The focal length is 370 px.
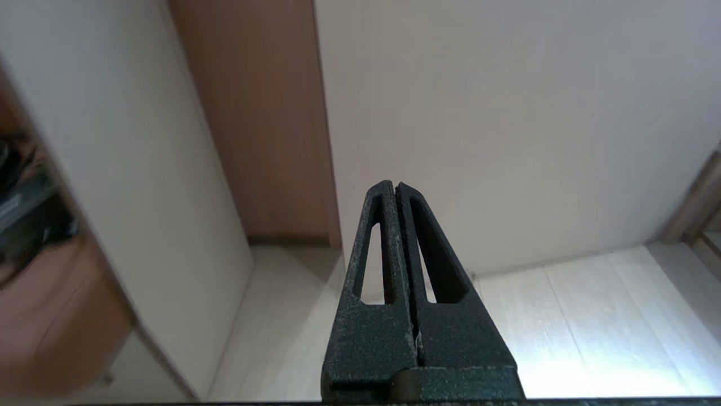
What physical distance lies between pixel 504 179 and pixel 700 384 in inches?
23.00

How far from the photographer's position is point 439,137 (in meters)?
0.670

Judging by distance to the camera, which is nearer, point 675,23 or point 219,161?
point 675,23

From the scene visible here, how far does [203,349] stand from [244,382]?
11.7 centimetres

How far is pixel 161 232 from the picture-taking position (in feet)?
2.143

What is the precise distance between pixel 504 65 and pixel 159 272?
68.6cm

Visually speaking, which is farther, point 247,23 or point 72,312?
point 247,23

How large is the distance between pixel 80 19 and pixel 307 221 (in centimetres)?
68.7

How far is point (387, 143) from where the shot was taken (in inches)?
25.61

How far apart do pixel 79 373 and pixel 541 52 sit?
0.847 metres

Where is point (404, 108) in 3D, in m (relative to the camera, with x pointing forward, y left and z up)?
(0.620, -0.075, 0.165)

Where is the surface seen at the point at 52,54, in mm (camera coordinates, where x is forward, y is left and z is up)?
(474, 397, 196)

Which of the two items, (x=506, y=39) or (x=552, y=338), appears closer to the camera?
(x=506, y=39)

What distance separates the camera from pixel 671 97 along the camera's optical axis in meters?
0.712

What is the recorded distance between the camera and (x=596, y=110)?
0.700 m

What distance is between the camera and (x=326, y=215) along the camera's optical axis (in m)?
1.068

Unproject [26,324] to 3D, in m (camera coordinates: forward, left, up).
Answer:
(0.475, 0.432, -0.153)

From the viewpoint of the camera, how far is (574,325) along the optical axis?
0.862 metres

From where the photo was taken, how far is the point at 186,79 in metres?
0.772

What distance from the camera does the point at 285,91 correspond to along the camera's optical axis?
0.828m

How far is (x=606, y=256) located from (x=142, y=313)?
1.111 metres
